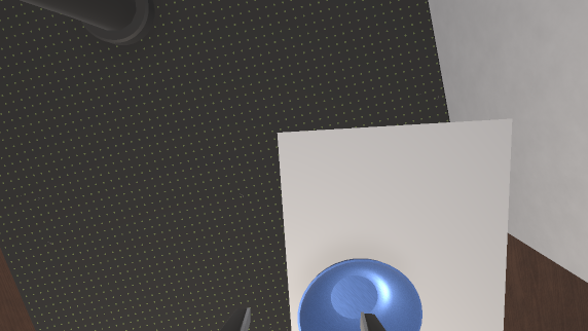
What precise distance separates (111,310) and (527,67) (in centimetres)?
94.1

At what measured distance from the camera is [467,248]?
0.48 metres

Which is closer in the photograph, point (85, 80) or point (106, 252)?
point (85, 80)

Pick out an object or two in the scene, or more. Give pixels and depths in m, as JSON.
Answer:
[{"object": "bowl", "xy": [355, 295], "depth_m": 0.498}]

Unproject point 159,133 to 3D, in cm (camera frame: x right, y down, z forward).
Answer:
(-18.4, -4.5, 46.4)

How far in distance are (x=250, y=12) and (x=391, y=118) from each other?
0.769 ft

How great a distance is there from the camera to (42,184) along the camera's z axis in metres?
0.48

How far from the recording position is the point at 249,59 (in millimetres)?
443

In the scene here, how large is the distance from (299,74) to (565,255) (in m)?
0.78

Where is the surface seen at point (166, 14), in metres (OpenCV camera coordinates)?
(-0.166, -0.197, 0.436)

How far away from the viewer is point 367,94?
0.45m

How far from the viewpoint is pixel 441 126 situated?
0.45 meters

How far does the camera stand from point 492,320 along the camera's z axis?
50.6 centimetres

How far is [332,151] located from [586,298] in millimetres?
1632

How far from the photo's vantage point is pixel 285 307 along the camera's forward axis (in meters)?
0.51

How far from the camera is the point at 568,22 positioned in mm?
594

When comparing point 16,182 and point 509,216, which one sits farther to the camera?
point 509,216
